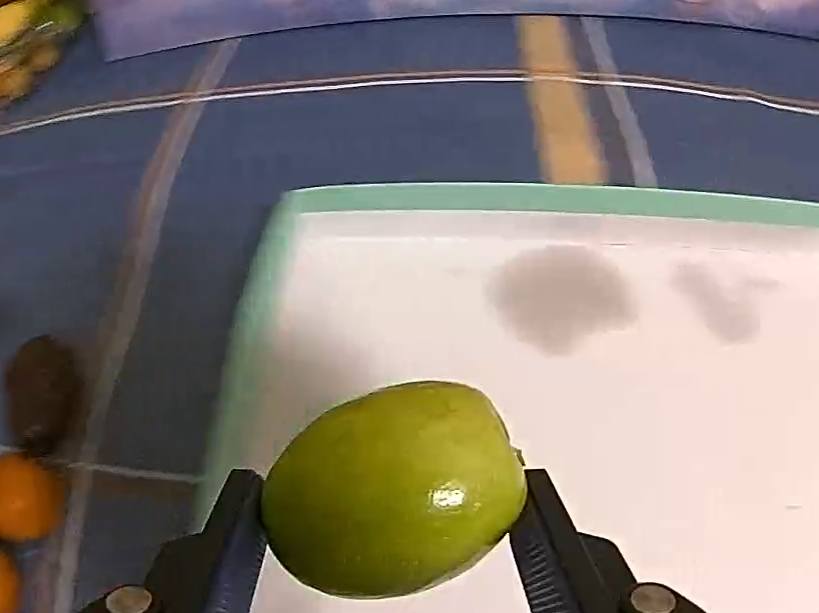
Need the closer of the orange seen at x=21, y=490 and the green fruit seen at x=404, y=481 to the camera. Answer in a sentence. Depth-wise, of the orange seen at x=21, y=490 and the green fruit seen at x=404, y=481, the nearer is the green fruit.
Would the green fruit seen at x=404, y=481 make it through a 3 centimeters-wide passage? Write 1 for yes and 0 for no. 0
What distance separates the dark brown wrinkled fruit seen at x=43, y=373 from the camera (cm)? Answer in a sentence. From the viewpoint of this photo, the dark brown wrinkled fruit seen at x=43, y=373 is 22.5 centimeters away.
